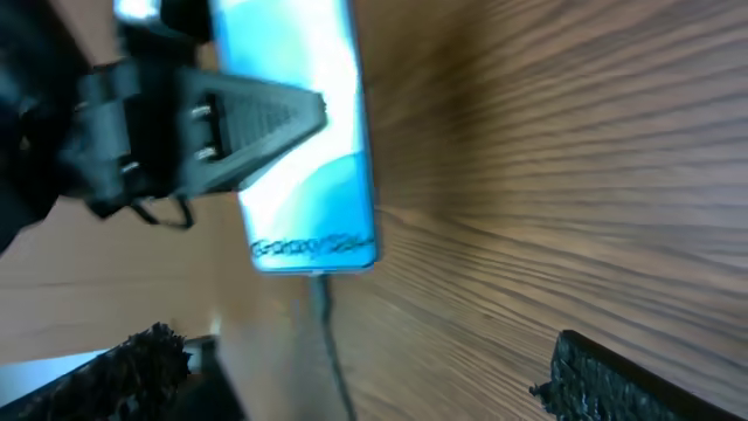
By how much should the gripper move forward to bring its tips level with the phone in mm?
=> about 115 mm
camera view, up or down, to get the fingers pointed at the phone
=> up
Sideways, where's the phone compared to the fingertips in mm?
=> left by 39 mm
